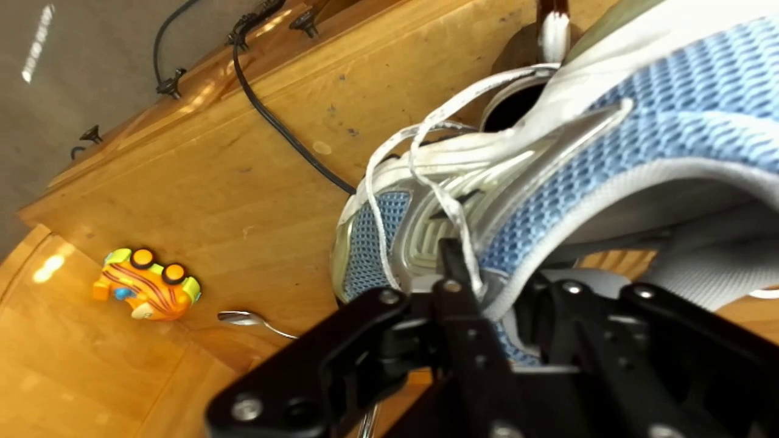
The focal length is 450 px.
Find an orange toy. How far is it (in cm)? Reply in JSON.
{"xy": [151, 285], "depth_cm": 57.8}
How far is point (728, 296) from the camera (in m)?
0.155
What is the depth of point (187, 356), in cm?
73.9
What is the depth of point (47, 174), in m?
1.821
